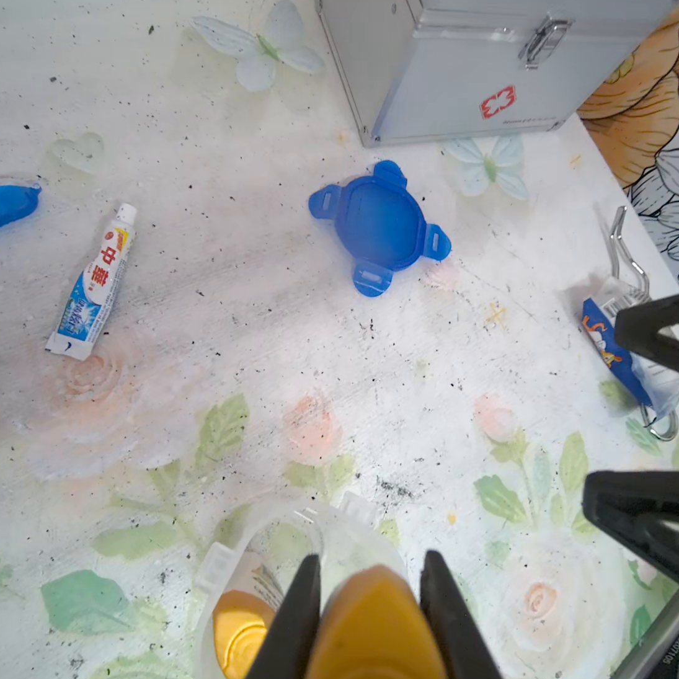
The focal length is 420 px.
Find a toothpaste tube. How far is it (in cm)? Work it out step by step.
Location: (92, 299)
Edge pixels: (65, 354), (135, 208)
Size in pixels = √((135 - 65)² + (354 - 208)²) = 162 px
True size ≈ 10.5 cm
Depth = focal length · true size / size in pixels = 420 · 10.5 / 162 = 27.2 cm
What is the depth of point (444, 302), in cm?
37.9
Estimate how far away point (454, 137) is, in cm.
42.9
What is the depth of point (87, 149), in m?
0.313
